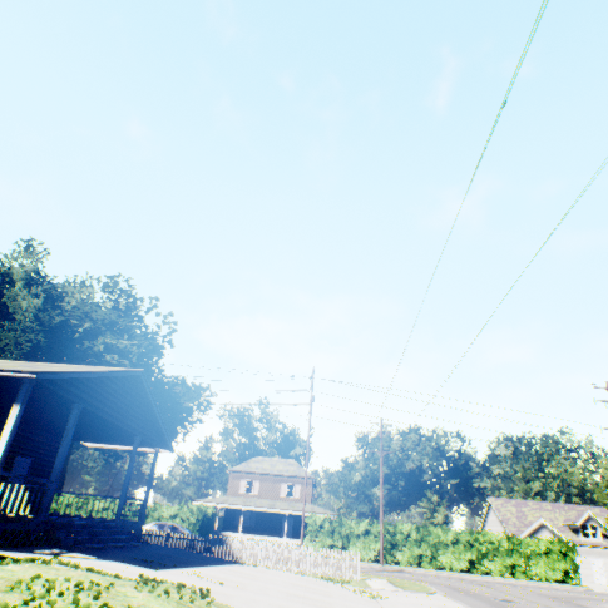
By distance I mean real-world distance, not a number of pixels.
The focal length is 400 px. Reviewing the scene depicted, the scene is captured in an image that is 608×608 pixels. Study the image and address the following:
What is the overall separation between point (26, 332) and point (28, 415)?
4671 cm

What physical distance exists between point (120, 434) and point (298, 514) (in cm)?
3498

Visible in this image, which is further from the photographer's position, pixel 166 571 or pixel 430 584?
pixel 430 584

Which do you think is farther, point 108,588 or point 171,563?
point 171,563

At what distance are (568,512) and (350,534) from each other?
2889 cm

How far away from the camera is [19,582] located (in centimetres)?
542

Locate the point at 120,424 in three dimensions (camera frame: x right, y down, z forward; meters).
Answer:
(-7.34, 4.89, 15.19)

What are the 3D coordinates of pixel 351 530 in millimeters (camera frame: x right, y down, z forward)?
(4065, 19988, 33358)

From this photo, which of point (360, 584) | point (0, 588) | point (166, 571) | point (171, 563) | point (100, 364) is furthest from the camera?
point (100, 364)

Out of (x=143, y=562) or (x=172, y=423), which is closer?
(x=143, y=562)

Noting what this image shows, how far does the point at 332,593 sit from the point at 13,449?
14.2m

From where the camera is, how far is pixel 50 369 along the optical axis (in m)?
11.5

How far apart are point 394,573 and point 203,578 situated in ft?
64.3

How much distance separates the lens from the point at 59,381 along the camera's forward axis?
37.9ft

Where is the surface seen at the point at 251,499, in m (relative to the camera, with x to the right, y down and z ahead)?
(-6.37, 23.50, 45.19)

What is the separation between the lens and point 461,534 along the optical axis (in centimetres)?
3349

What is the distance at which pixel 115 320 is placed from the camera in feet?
195

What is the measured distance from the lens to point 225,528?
44.2 meters

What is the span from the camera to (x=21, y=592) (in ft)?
16.6

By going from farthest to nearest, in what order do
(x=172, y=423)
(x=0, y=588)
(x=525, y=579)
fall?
1. (x=172, y=423)
2. (x=525, y=579)
3. (x=0, y=588)

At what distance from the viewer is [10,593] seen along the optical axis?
16.3ft

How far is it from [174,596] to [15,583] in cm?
246

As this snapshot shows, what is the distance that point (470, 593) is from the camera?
18621 millimetres
